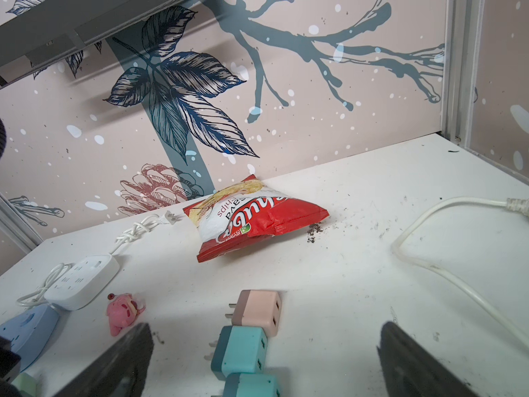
Question: Would the pink pig mostly fit inside a crop of the image's right half?
Answer: No.

Question: Which side edge of the image, right or left, would the pink pig reach first if pushed sideways along the shortest route out?
Answer: Left.

